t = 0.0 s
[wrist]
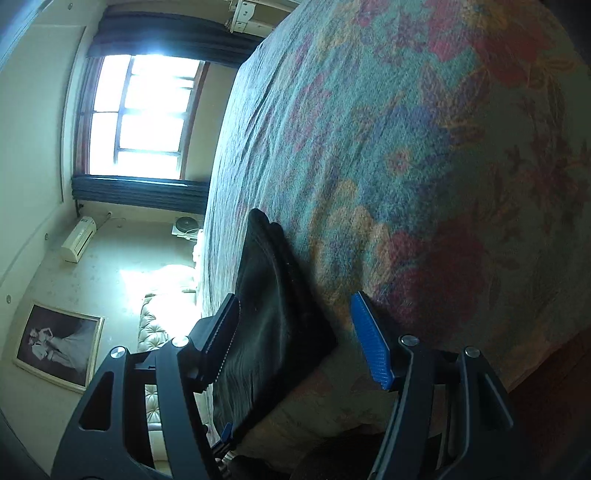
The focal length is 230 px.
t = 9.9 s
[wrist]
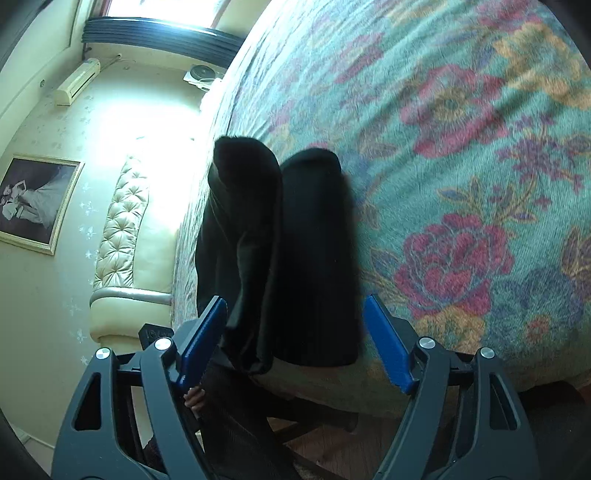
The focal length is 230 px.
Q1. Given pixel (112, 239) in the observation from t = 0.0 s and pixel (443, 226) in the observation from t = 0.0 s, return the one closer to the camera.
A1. It's pixel (443, 226) in the observation from t = 0.0 s.

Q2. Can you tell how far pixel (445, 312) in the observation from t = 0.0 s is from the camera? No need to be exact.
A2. 7 cm from the camera.

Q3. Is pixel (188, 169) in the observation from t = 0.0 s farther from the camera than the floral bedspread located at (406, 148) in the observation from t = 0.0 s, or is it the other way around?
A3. It would be pixel (188, 169) in the observation from t = 0.0 s.

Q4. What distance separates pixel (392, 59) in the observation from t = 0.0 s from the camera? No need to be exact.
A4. Pixel (392, 59) in the observation from t = 0.0 s sits about 9 cm away.

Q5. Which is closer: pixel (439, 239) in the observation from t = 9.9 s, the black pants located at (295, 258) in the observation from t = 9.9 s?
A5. The closer one is pixel (439, 239) in the observation from t = 9.9 s.

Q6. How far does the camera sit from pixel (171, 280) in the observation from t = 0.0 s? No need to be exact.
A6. It's roughly 221 cm from the lens.

